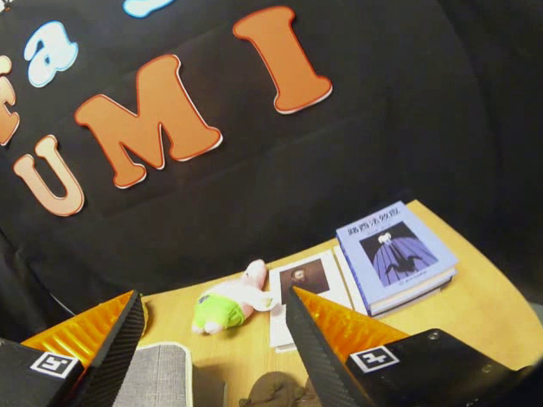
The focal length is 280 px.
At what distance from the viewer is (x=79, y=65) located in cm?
57.2

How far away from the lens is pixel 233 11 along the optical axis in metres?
0.547

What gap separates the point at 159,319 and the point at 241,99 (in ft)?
2.296

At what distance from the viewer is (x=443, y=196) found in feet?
2.587

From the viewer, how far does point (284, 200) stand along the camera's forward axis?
2.583 ft

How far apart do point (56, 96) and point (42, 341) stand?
87.7 centimetres

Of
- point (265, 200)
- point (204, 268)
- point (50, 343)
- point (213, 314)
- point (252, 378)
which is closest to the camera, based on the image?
point (50, 343)

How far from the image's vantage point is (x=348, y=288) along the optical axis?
1.759 feet

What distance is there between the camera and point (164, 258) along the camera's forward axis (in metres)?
0.875

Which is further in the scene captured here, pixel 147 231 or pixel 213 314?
pixel 147 231

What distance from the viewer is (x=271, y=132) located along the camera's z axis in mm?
701

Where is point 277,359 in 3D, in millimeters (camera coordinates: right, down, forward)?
(29, 334, 458)

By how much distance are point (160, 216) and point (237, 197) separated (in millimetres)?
245

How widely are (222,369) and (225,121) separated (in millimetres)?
655

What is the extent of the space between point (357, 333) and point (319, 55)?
2.310ft

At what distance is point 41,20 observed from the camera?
1.562 feet

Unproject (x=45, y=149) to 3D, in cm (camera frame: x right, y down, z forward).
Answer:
(-71.7, -18.8, 68.2)

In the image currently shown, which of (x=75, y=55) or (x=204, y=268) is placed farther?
(x=204, y=268)

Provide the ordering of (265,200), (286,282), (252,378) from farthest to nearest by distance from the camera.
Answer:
(265,200), (286,282), (252,378)

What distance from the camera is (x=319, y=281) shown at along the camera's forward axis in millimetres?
584

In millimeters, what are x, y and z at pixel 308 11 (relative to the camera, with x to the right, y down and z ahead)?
(125, -542, 557)

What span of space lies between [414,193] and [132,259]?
948 millimetres

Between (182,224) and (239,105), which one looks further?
(182,224)
